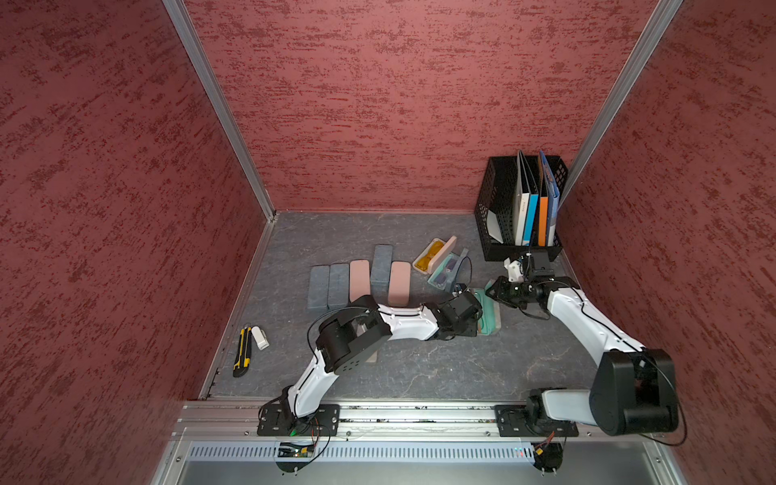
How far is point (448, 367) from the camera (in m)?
0.843
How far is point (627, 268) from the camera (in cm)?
85.4
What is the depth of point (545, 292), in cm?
62.4
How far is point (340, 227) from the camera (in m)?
1.188
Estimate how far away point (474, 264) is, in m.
1.059
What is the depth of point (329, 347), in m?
0.525
